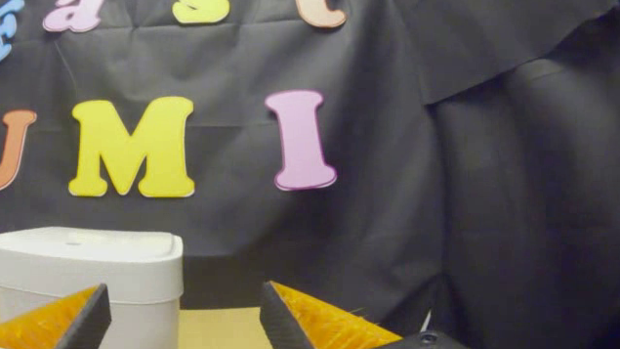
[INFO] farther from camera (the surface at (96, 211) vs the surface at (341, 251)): surface at (341, 251)
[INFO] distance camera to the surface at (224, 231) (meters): 0.76
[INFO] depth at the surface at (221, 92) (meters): 0.81
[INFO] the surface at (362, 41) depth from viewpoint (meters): 0.89
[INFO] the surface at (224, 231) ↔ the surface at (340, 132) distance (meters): 0.43
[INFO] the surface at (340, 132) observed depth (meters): 0.85
